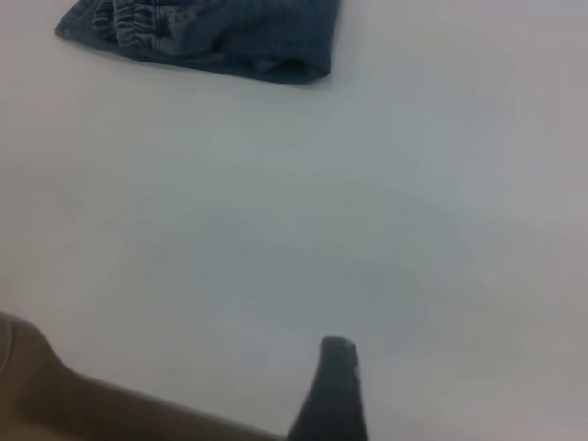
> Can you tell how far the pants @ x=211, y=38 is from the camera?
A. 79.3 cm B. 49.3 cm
B
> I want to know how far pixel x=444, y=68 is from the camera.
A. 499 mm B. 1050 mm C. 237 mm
A
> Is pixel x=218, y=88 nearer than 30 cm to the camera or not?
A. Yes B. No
B
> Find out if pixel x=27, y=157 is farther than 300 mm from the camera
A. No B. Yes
B
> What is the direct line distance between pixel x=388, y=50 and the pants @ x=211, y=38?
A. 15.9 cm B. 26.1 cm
A
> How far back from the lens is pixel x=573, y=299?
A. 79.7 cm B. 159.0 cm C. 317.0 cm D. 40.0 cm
D
